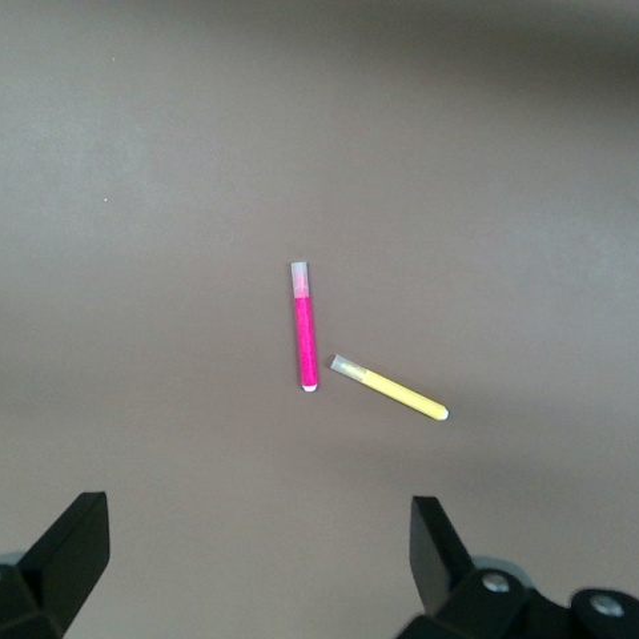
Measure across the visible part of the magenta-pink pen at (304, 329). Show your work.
Physical size ≈ 13.1 cm
Edges: (298, 263), (310, 390)
Size in the image = √((310 − 298)² + (390 − 263)²) = 128 px
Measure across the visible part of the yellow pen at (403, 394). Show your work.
Physical size ≈ 13.4 cm
Edges: (333, 360), (448, 416)
Size in the image = √((448 − 333)² + (416 − 360)²) = 128 px
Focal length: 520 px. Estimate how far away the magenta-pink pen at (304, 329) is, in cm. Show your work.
Distance = focal length × physical size / size in the image = 520 × 13.1 / 128 = 53.2 cm
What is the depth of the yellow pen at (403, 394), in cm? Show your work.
Distance = focal length × physical size / size in the image = 520 × 13.4 / 128 = 54.4 cm
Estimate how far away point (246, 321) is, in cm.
53.1
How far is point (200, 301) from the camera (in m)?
0.528
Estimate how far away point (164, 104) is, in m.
0.505
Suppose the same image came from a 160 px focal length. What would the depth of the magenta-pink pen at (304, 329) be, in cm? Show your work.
Distance = focal length × physical size / size in the image = 160 × 13.1 / 128 = 16.4 cm
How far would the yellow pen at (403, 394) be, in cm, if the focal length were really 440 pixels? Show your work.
Distance = focal length × physical size / size in the image = 440 × 13.4 / 128 = 46.1 cm
